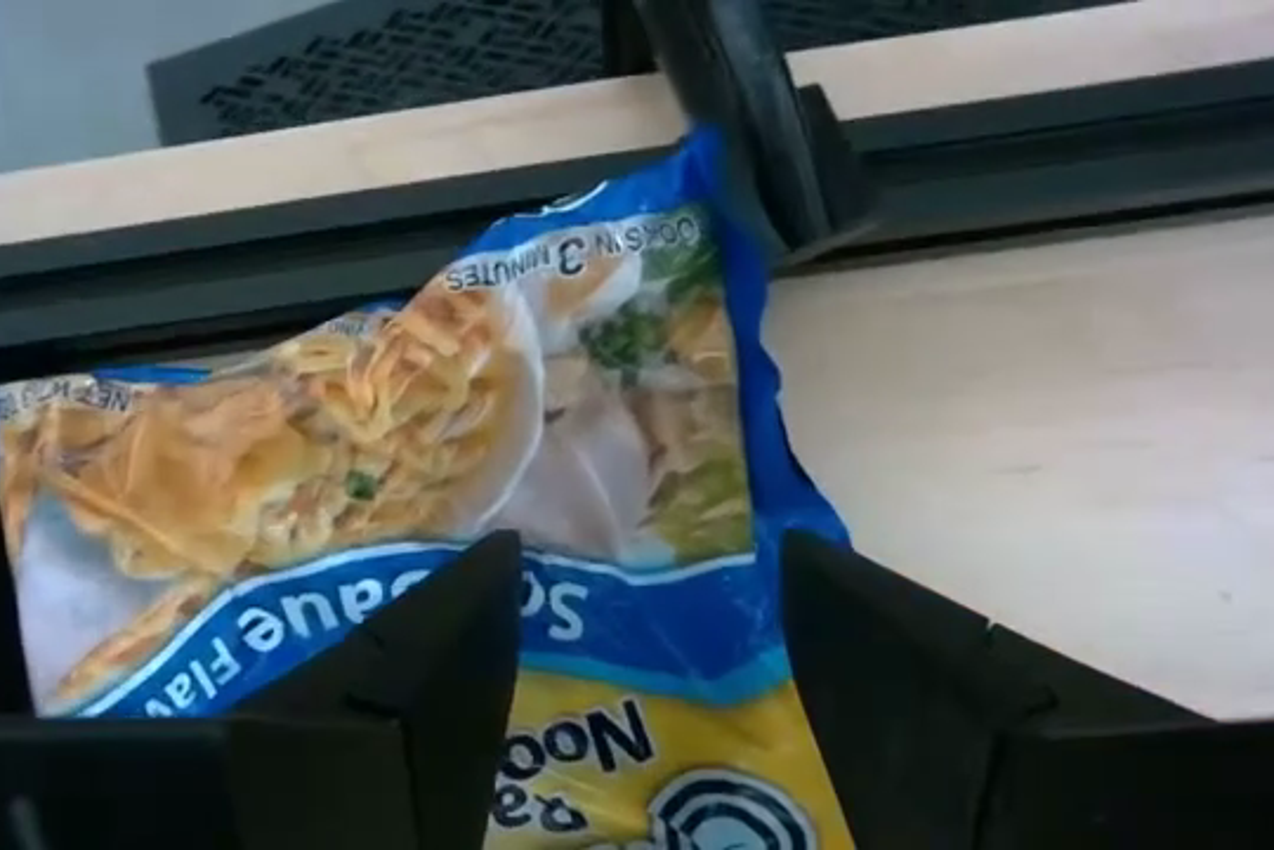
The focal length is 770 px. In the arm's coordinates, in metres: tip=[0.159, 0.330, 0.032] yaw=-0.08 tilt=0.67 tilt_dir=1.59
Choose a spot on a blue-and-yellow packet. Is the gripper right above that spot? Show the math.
Blue-and-yellow packet: pixel (418, 508)
Where the gripper would land: (649, 565)
Error right in the picture ≈ -0.032 m
Error up in the picture ≈ 0.006 m
Picture right, in the arm's axes = (cos(yaw), sin(yaw)) = (cos(-0.08), sin(-0.08)) = (0.997, -0.080)
Picture up, in the arm's axes = (-sin(yaw), cos(yaw)) = (0.080, 0.997)
Move = error right * picture right + error up * picture up = -0.032 * (0.997, -0.080) + 0.006 * (0.080, 0.997) = (-0.031, 0.009) m
New position = tip + move = (0.159, 0.330) + (-0.031, 0.009) = (0.128, 0.339) m
Distance to move = sqrt((-0.031)^2 + 0.009^2) = 0.032 m
Lined up (within 0.02 m)? 0.032 >= 0.02, so no
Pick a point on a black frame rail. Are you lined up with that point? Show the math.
Black frame rail: pixel (926, 154)
Where the gripper would land: (649, 565)
Error right in the picture ≈ 0.050 m
Error up in the picture ≈ 0.071 m
Picture right, in the arm's axes = (cos(yaw), sin(yaw)) = (cos(-0.08), sin(-0.08)) = (0.997, -0.080)
Picture up, in the arm's axes = (-sin(yaw), cos(yaw)) = (0.080, 0.997)
Move = error right * picture right + error up * picture up = 0.050 * (0.997, -0.080) + 0.071 * (0.080, 0.997) = (0.056, 0.067) m
New position = tip + move = (0.159, 0.330) + (0.056, 0.067) = (0.215, 0.397) m
Distance to move = sqrt(0.056^2 + 0.067^2) = 0.087 m
Lined up (within 0.02 m)? 0.087 >= 0.02, so no
